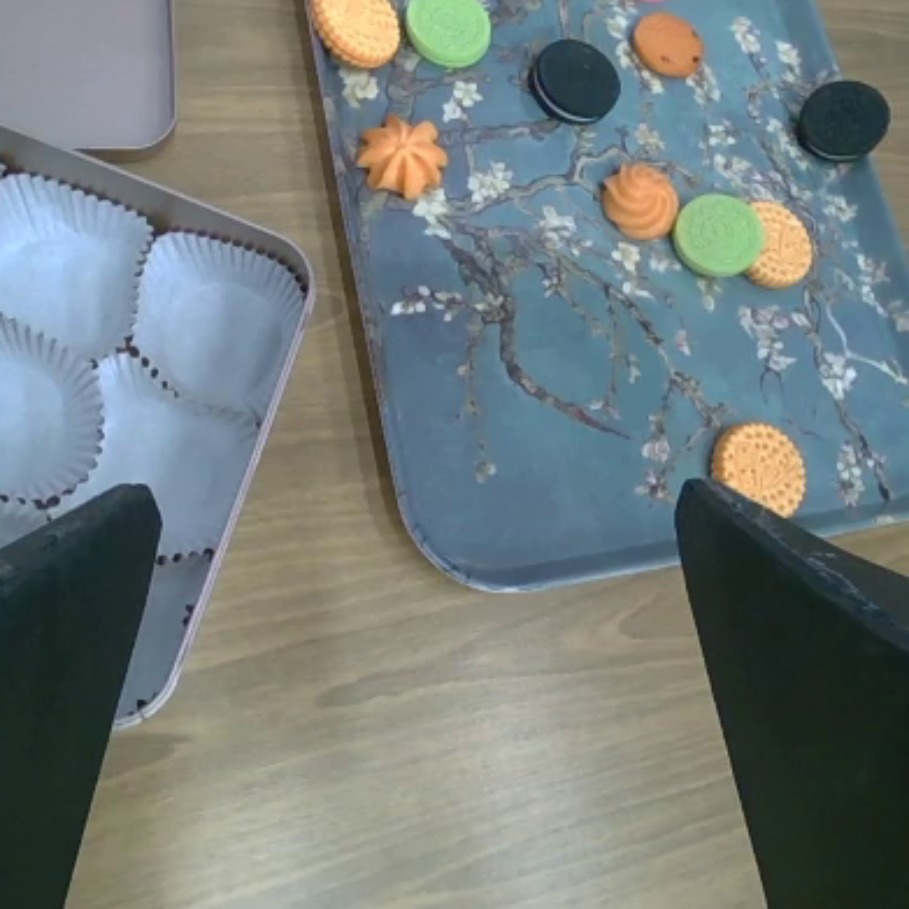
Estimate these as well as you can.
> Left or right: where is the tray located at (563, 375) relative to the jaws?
Right.
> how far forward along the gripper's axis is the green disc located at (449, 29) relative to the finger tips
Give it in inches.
13.7 in.
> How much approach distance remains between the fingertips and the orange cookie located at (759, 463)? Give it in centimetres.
16.5 cm.
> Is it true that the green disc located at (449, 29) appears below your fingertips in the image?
No.
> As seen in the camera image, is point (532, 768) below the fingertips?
Yes.
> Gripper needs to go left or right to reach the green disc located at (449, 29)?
Right.
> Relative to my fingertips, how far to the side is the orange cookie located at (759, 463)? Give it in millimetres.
161 mm to the right.
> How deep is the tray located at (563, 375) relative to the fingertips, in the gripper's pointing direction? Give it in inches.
7.7 in.
